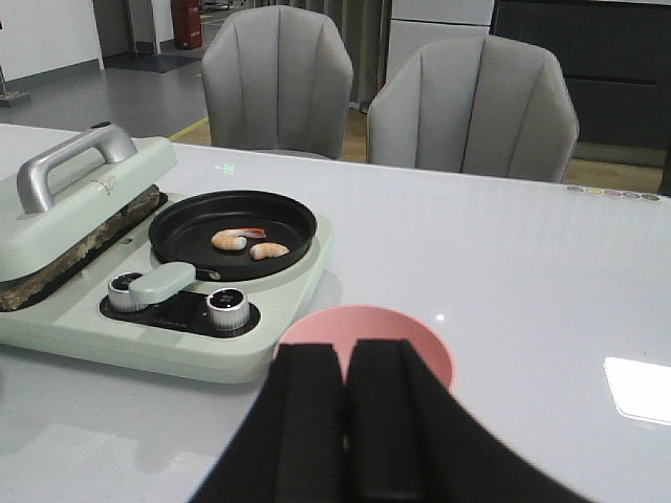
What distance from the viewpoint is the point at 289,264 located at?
48.2cm

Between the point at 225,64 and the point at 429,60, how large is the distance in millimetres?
719

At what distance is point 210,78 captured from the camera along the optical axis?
1653mm

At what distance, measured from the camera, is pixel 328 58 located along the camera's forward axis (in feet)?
5.473

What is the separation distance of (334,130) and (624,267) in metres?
1.222

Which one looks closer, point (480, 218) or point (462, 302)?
point (462, 302)

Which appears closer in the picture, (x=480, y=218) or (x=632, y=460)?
(x=632, y=460)

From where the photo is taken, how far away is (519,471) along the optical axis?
69 mm

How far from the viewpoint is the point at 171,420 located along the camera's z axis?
15.80 inches

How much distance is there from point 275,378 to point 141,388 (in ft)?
1.233

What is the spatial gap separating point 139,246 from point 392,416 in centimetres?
46.8

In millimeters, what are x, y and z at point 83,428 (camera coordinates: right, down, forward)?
(-188, 142, 392)

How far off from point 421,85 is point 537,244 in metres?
0.721

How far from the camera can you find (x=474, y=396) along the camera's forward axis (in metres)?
0.434

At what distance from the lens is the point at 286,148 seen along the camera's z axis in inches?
73.19

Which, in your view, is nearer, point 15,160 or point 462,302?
point 462,302

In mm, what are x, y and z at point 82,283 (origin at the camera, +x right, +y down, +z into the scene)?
(-218, 39, 454)

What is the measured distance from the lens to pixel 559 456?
0.385 metres

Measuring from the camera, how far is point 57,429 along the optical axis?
1.279ft

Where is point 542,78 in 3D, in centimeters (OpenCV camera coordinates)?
(48.1, -37.0, 119.2)

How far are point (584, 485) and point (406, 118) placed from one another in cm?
102.6

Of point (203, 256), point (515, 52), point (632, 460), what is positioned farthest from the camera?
point (515, 52)

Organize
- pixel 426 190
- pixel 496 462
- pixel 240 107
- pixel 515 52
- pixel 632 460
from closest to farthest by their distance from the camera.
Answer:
pixel 496 462 → pixel 632 460 → pixel 426 190 → pixel 515 52 → pixel 240 107
